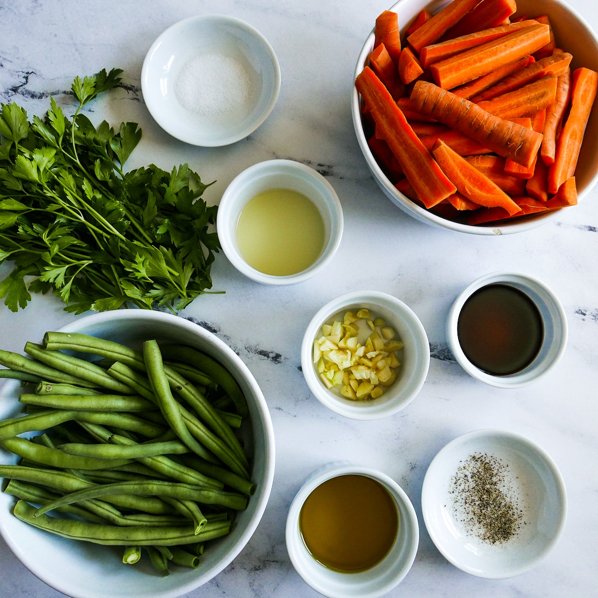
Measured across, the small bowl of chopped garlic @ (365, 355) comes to 7.2 cm.
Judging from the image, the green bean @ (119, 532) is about 10.1 cm long.
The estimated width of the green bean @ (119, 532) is 0.9 cm.
